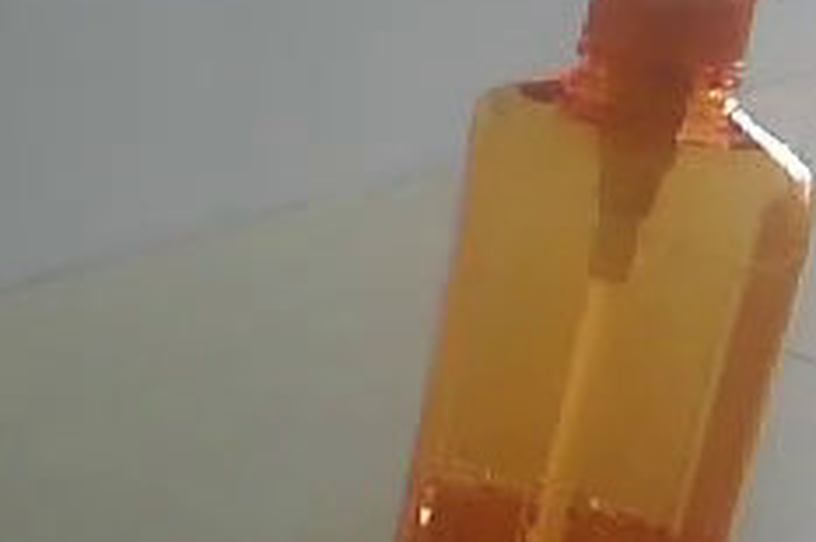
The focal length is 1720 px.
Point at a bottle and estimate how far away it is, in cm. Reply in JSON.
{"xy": [635, 218], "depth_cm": 34.0}
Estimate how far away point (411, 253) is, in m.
0.870
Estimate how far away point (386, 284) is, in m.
0.823
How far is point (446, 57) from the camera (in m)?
0.969
